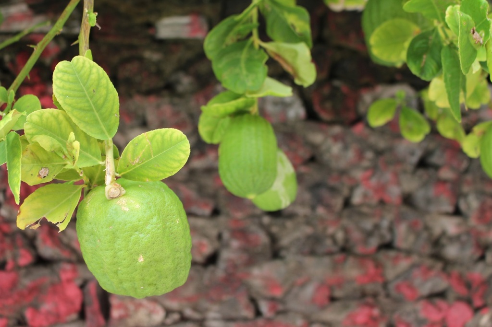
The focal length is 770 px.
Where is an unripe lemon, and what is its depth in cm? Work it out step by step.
Position in the image: (136, 239)
Endpoints: (91, 191), (178, 285)
Span in the image = sqrt((178 - 91)^2 + (285 - 191)^2) = 128 px
Physical span ≈ 9.0 cm
Distance = focal length * physical span / span in the image = 770 * 9.0 / 128 = 54.1 cm
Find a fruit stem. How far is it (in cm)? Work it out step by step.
Position in the image: (111, 173)
Endpoints: (107, 139), (114, 198)
Span in the image = sqrt((114 - 107)^2 + (198 - 139)^2) = 59 px
Physical span ≈ 4.1 cm
Distance = focal length * physical span / span in the image = 770 * 4.1 / 59 = 53.5 cm
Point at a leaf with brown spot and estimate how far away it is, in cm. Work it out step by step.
Position in the image: (49, 205)
Endpoints: (17, 220), (83, 186)
Span in the image = sqrt((83 - 17)^2 + (220 - 186)^2) = 74 px
Physical span ≈ 5.4 cm
Distance = focal length * physical span / span in the image = 770 * 5.4 / 74 = 56.2 cm
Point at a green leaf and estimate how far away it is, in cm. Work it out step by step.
Position in the image: (87, 97)
Endpoints: (65, 61), (112, 136)
Span in the image = sqrt((112 - 65)^2 + (136 - 61)^2) = 89 px
Physical span ≈ 6.0 cm
Distance = focal length * physical span / span in the image = 770 * 6.0 / 89 = 51.9 cm
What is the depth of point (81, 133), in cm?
54.2
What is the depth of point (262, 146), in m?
0.722
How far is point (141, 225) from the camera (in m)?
0.528
